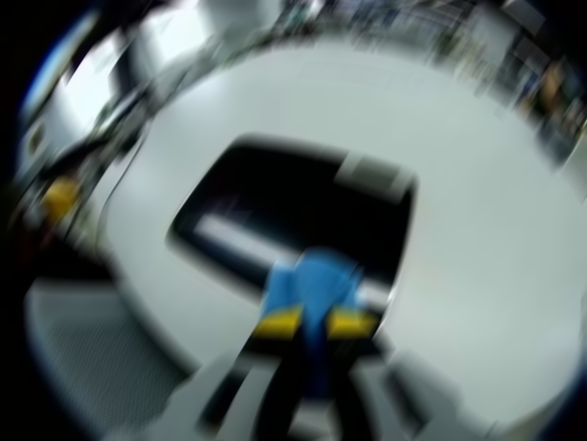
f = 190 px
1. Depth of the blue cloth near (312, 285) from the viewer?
110 millimeters
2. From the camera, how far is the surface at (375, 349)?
64 millimeters
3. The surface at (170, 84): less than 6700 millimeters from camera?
yep
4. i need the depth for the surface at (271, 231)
162 millimeters
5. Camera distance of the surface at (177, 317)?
136 millimeters
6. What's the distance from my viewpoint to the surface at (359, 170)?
184 millimeters
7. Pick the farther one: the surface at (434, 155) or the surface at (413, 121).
the surface at (413, 121)
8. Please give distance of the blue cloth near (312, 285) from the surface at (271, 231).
68 millimeters
